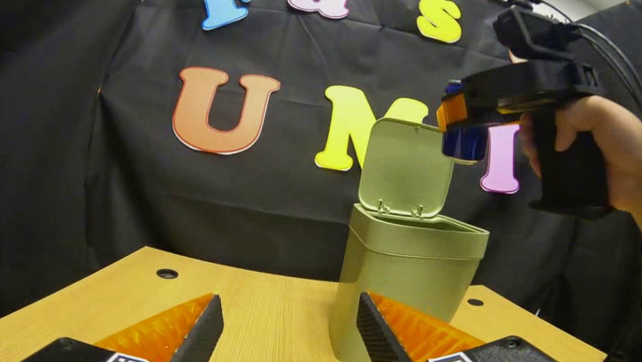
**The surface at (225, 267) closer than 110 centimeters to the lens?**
Yes.

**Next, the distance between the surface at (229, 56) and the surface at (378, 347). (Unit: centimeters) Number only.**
89.6

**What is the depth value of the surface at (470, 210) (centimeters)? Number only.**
81.6

